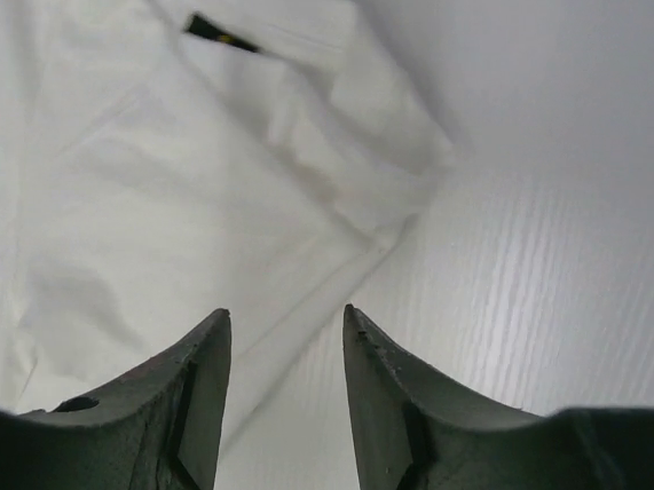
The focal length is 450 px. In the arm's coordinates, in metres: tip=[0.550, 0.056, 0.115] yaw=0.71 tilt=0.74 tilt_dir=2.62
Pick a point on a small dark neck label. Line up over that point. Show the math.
Small dark neck label: pixel (219, 31)
Where the gripper would land: (340, 267)
Gap right in the picture ~ -0.064 m
Gap up in the picture ~ 0.119 m
Picture right, in the arm's axes = (cos(yaw), sin(yaw)) = (cos(0.71), sin(0.71)) = (0.758, 0.652)
Picture up, in the arm's axes = (-sin(yaw), cos(yaw)) = (-0.652, 0.758)
Move = gap right * picture right + gap up * picture up = -0.064 * (0.758, 0.652) + 0.119 * (-0.652, 0.758) = (-0.126, 0.048) m
Target = tip + move = (0.550, 0.056) + (-0.126, 0.048) = (0.424, 0.104) m
Distance to move = sqrt((-0.126)**2 + 0.048**2) = 0.135 m
Already lined up (within 0.02 m)? 0.135 >= 0.02, so no
